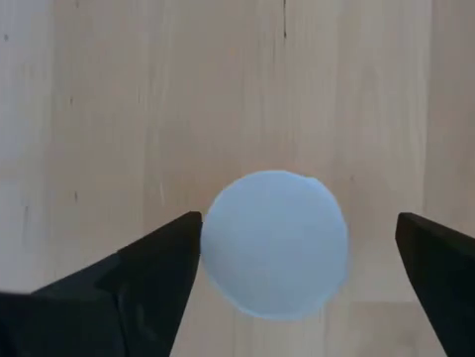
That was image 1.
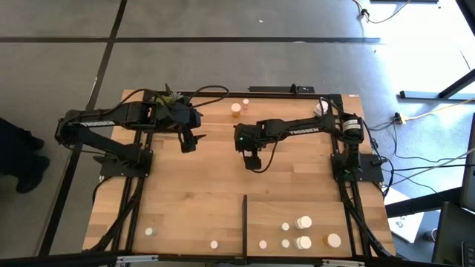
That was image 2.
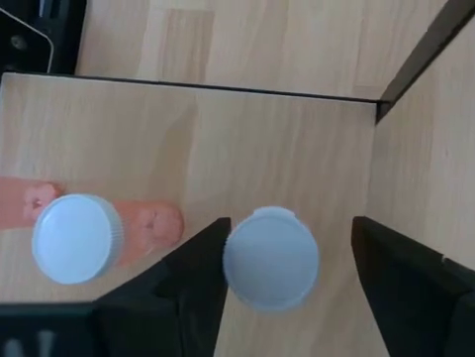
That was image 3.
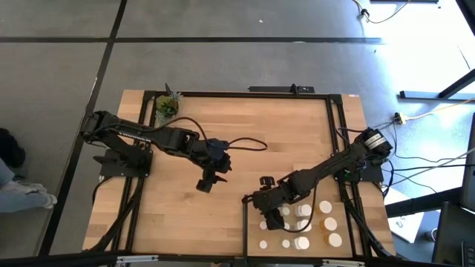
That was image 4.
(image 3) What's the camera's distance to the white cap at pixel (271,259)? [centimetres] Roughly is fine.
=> 8
